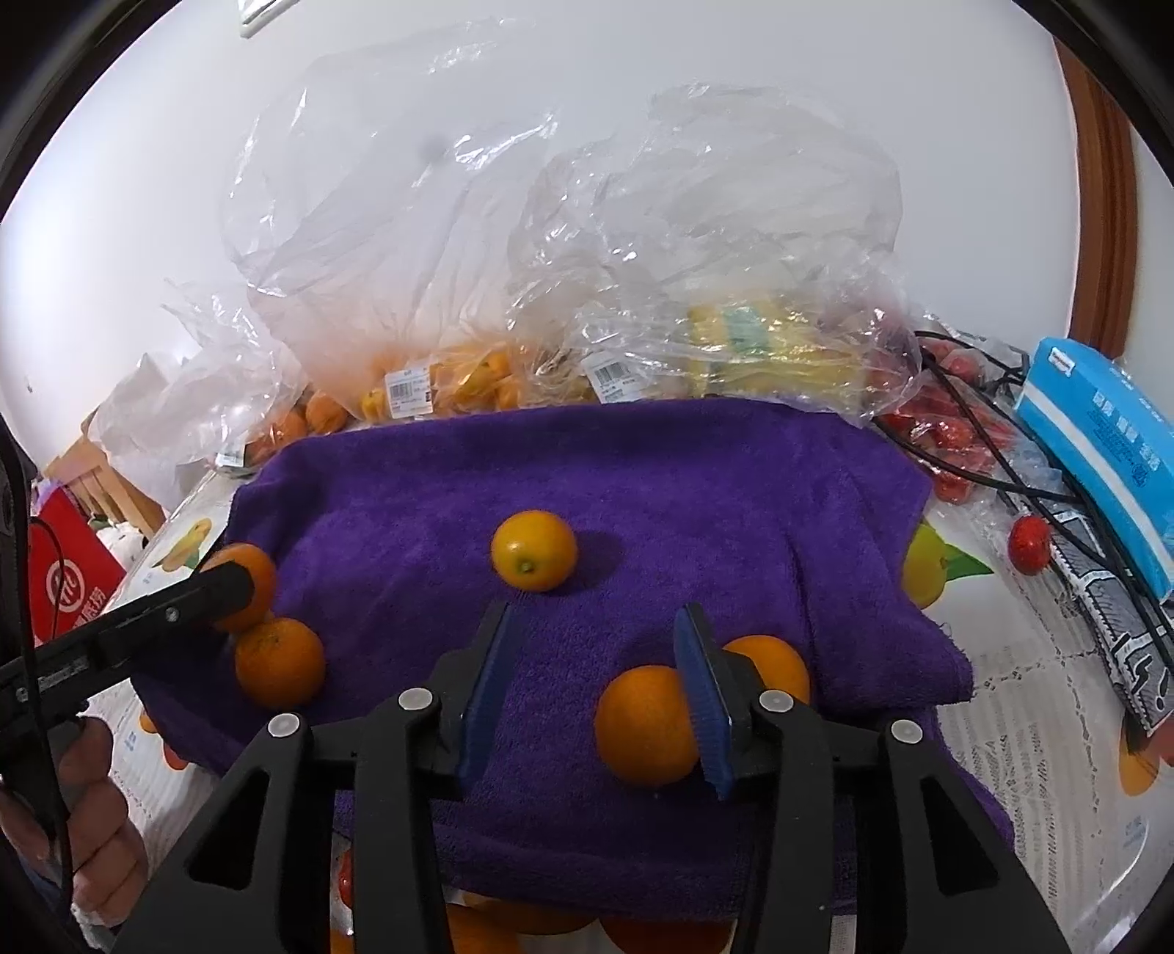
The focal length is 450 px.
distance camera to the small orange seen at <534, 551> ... 16.4 cm
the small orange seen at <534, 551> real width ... 3.4 cm
